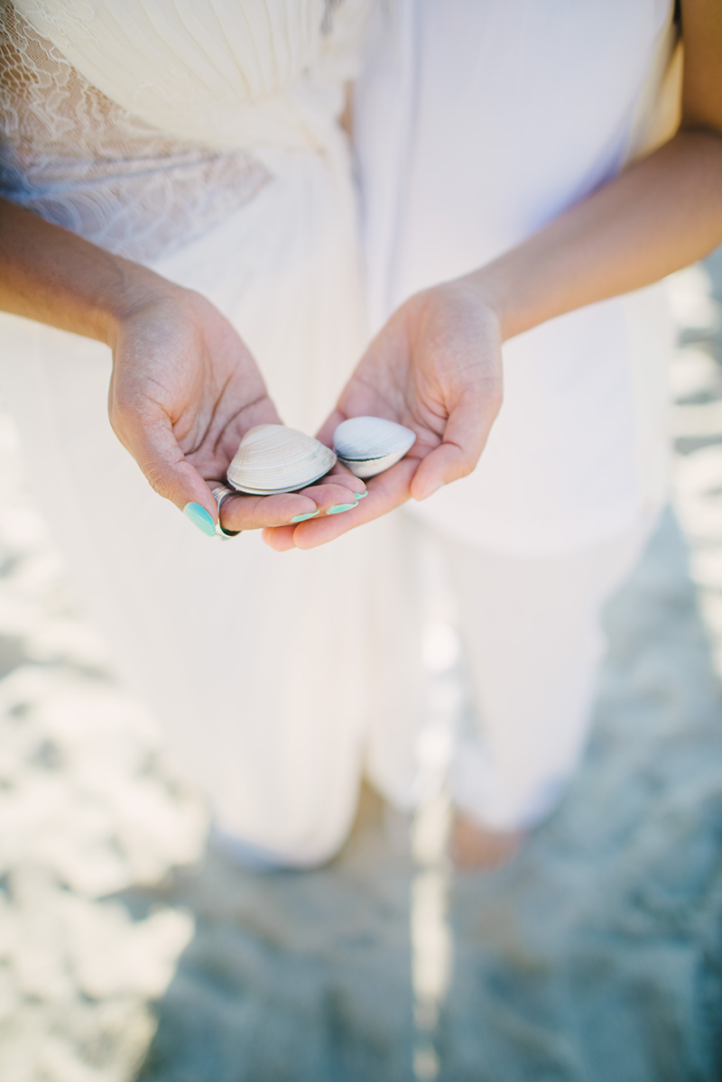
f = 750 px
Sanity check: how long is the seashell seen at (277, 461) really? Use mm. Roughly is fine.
62

